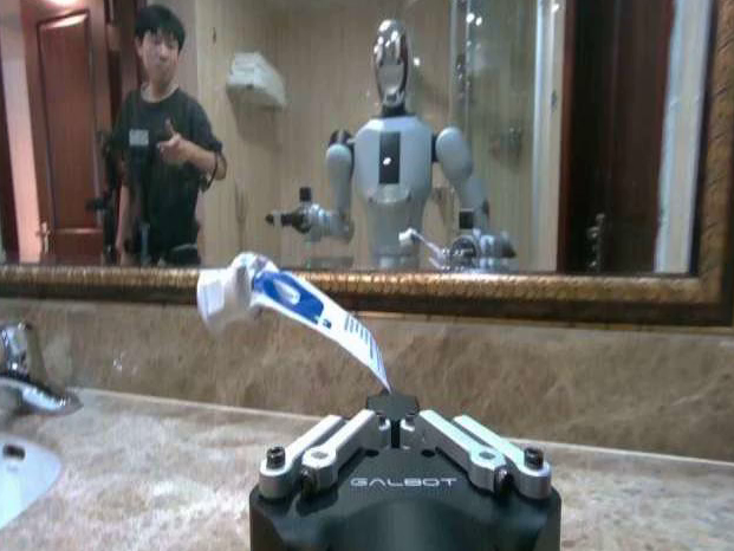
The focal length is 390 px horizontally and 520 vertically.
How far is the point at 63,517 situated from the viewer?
1.367 feet

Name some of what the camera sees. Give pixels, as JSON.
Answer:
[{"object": "tube", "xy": [286, 299]}]

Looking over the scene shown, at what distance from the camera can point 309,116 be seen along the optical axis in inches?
101.71

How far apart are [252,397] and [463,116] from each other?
1.83 metres

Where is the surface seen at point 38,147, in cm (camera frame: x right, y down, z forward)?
(-187.0, -54.7, 219.3)

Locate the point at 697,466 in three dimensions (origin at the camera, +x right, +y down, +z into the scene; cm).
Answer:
(41.6, 18.0, 47.3)

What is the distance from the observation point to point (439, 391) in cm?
56.2

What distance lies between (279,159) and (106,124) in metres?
0.99

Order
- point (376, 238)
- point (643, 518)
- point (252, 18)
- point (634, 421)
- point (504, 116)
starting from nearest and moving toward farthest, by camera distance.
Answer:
1. point (643, 518)
2. point (634, 421)
3. point (376, 238)
4. point (504, 116)
5. point (252, 18)

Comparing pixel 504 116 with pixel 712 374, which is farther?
pixel 504 116

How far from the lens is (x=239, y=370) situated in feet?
2.10

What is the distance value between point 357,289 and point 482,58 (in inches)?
73.48

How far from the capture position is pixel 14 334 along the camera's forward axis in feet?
2.04

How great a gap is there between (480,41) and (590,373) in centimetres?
190.9

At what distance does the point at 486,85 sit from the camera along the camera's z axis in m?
2.08

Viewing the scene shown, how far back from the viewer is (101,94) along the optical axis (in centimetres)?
207.8

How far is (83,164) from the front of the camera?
2123 mm

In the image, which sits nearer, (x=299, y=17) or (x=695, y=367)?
(x=695, y=367)
